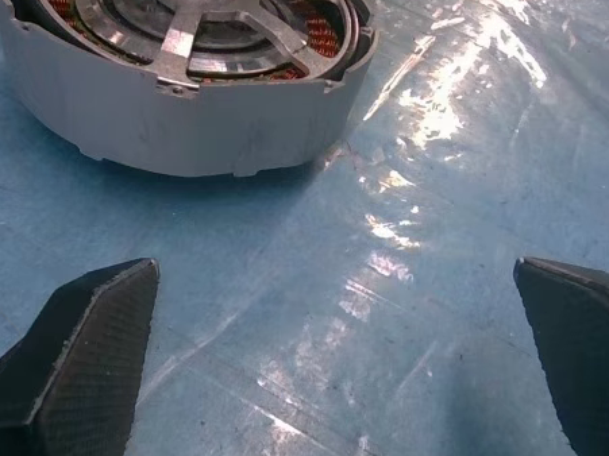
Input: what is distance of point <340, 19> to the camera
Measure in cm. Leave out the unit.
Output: 13
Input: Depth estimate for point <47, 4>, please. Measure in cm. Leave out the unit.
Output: 11
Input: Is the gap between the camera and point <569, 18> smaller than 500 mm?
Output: yes
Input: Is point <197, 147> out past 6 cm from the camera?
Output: yes
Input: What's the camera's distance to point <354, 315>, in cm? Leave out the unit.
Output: 12
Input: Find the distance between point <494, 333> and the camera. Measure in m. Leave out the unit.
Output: 0.12
